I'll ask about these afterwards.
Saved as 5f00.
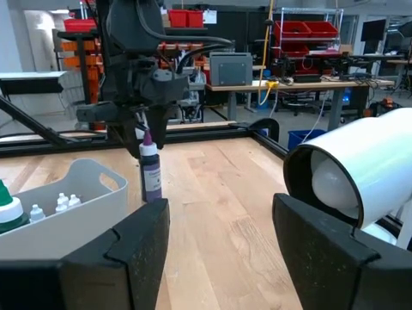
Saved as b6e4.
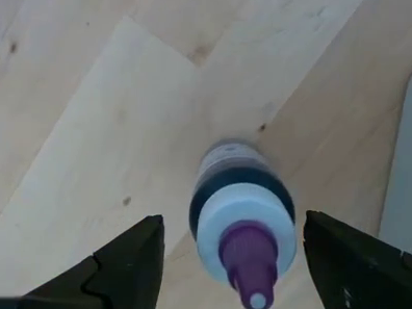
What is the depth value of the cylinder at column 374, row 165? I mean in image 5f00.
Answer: The cylinder at column 374, row 165 sits about 26.6 centimeters away.
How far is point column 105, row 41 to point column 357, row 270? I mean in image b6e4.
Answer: Looks like 15.8 centimeters.
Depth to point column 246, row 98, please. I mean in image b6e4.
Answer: Point column 246, row 98 sits about 17.9 centimeters away.
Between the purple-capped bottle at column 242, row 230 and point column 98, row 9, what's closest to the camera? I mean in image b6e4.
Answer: The purple-capped bottle at column 242, row 230 is closer to the camera.
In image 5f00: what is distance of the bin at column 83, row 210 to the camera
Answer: Depth: 28.3 centimeters.
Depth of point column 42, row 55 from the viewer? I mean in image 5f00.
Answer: It's roughly 418.5 centimeters from the lens.
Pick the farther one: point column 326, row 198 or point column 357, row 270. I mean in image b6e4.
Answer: Probably point column 326, row 198.
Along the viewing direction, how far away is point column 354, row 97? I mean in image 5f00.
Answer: It's roughly 312.5 centimeters from the lens.
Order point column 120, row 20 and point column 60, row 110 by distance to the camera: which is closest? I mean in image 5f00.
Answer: Closer: point column 120, row 20
